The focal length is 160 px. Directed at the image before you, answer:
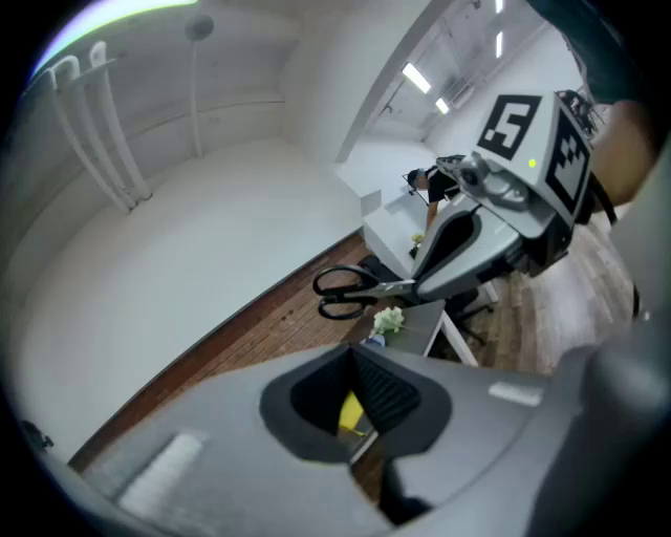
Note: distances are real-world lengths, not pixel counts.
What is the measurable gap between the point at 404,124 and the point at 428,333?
5.35 m

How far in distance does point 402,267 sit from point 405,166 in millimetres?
2679

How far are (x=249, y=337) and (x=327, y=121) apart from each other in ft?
6.90

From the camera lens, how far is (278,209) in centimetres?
132.7

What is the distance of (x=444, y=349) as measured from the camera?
49.11 inches

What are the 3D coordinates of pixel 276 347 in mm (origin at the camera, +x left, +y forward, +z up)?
(483, 1022, -606)

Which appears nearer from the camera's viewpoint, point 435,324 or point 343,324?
point 435,324

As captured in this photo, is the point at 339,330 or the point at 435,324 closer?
the point at 435,324

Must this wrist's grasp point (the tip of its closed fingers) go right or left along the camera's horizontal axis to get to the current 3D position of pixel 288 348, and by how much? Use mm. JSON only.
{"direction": "left", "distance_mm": 406}

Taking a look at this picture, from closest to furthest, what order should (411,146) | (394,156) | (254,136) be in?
(254,136), (394,156), (411,146)

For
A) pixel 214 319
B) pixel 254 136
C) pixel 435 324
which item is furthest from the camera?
pixel 254 136

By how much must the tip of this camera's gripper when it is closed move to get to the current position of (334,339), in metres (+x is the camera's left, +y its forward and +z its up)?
(0.071, 1.104, -0.556)

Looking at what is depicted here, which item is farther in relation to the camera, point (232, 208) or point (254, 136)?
point (254, 136)

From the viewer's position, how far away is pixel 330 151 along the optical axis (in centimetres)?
152.3

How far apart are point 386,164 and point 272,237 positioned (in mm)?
2621

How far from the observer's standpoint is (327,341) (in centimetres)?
118.8

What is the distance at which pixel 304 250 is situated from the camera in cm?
127.6

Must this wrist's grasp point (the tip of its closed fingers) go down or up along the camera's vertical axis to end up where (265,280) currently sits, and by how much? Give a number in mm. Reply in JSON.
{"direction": "down", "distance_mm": 61}

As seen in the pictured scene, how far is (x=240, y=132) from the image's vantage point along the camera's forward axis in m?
1.38

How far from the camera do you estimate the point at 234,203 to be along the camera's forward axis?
1175 mm

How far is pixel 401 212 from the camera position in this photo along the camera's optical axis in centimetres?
226.9

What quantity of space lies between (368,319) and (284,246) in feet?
2.94

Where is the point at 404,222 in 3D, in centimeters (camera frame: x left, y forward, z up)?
(-90.9, 221.0, 61.9)

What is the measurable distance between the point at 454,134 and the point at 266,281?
277.60 inches

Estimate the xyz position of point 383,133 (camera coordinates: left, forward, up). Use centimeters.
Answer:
(-105.0, 334.4, 340.7)

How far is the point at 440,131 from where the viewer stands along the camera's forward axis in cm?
414.5

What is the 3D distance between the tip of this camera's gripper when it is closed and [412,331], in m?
0.71
